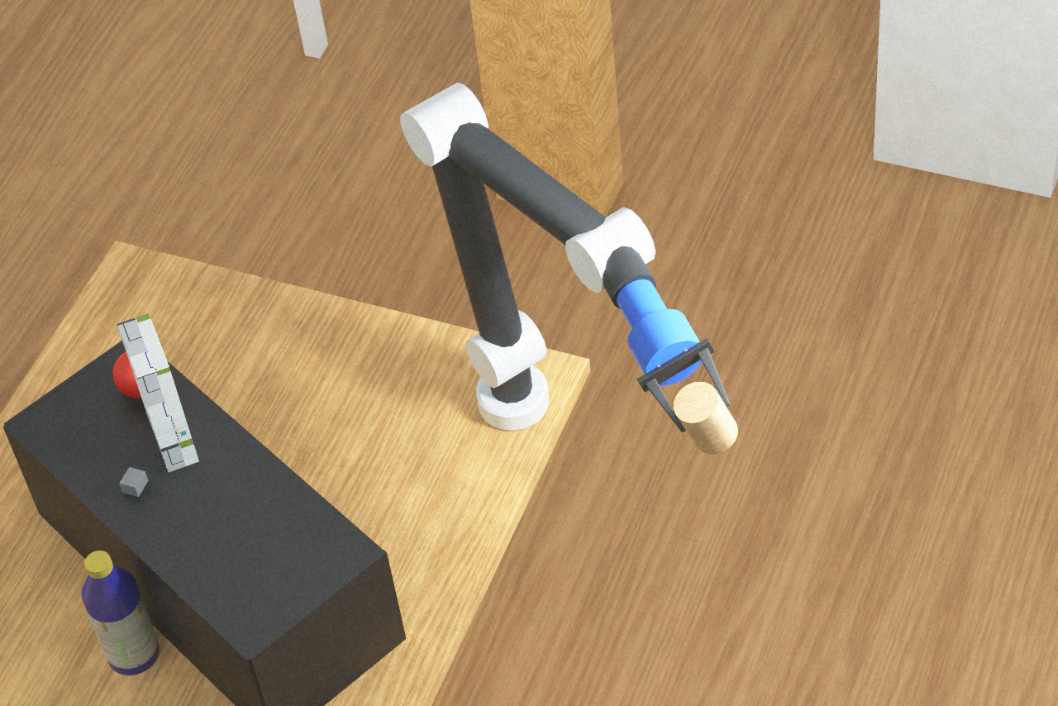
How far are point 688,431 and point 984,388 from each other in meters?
1.473

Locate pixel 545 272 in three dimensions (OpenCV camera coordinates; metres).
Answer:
(0.028, -0.141, 4.056)

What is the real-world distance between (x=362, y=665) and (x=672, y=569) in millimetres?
1002

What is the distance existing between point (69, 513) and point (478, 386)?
0.540 meters

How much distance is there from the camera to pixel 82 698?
274.7 cm

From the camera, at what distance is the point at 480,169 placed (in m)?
2.642

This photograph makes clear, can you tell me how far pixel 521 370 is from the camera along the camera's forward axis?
9.468 ft

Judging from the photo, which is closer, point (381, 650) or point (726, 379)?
point (381, 650)

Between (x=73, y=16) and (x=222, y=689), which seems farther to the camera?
(x=73, y=16)

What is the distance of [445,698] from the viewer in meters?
3.514

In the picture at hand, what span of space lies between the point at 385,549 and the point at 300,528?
21.5 cm

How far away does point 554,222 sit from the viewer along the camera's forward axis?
2.621 meters

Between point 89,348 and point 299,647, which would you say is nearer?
point 299,647

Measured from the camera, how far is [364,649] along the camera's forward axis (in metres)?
2.708

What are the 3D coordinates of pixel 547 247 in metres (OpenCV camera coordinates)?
(0.033, -0.187, 4.093)

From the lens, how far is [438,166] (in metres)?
2.688

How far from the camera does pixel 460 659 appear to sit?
355.8 cm

